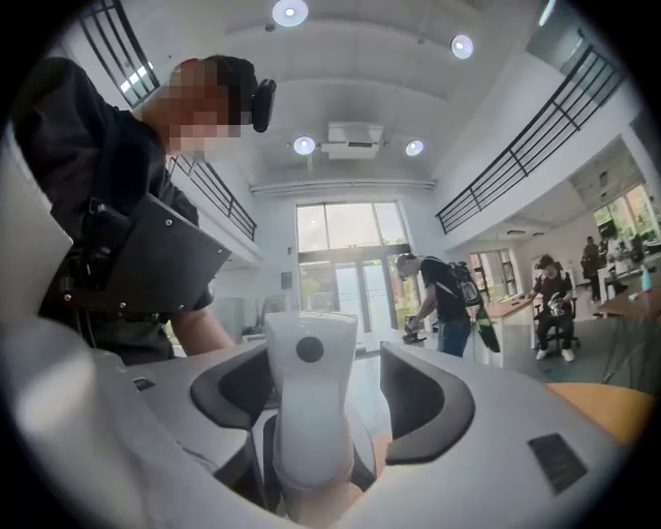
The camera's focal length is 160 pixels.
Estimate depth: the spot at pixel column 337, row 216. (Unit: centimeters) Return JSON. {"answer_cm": 601.8}
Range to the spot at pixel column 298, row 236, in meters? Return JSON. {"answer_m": 5.658}
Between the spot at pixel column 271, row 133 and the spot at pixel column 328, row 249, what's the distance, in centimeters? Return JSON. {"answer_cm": 460.3}
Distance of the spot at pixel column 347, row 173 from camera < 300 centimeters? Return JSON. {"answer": false}
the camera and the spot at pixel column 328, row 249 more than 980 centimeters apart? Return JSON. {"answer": false}
